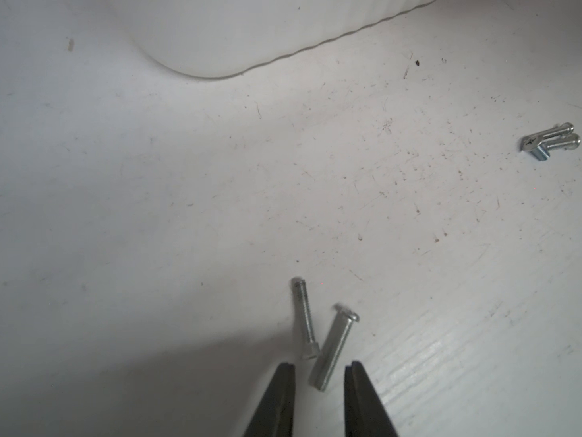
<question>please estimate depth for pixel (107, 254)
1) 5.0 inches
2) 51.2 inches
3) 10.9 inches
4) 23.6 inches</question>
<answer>1</answer>
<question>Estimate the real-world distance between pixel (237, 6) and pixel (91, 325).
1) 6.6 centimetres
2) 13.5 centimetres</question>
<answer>2</answer>
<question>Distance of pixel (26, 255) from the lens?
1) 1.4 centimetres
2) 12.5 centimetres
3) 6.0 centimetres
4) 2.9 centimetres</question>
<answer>2</answer>
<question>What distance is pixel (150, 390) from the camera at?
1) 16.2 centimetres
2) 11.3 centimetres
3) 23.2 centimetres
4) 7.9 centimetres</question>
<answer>2</answer>
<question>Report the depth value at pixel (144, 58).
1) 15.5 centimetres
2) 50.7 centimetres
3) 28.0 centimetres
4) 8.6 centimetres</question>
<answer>1</answer>
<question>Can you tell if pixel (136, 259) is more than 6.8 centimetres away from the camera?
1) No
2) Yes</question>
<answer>2</answer>
